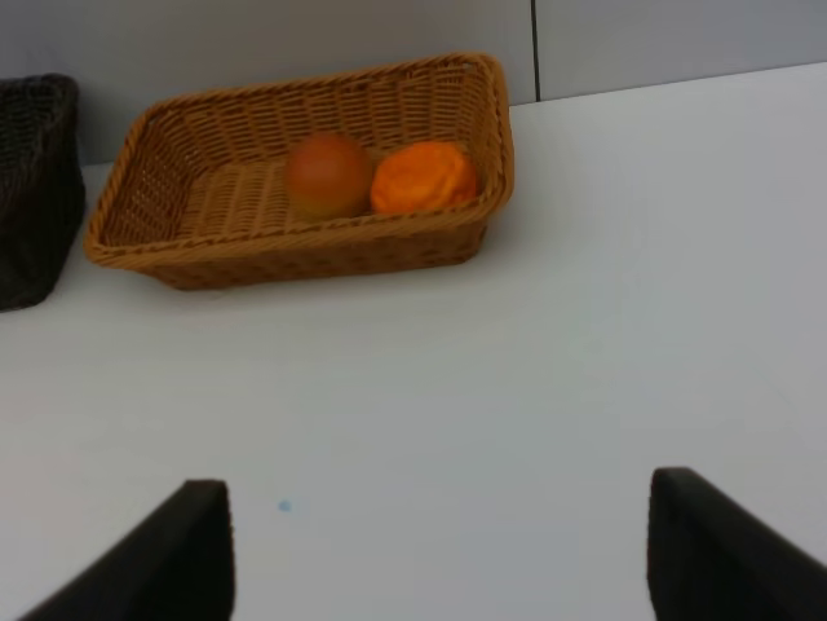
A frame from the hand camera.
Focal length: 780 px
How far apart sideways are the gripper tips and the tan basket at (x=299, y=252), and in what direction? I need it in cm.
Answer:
Left by 7.9 centimetres
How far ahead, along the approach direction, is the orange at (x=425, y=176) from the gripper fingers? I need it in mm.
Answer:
412 millimetres
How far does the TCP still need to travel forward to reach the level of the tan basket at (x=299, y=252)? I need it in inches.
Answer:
15.4 inches
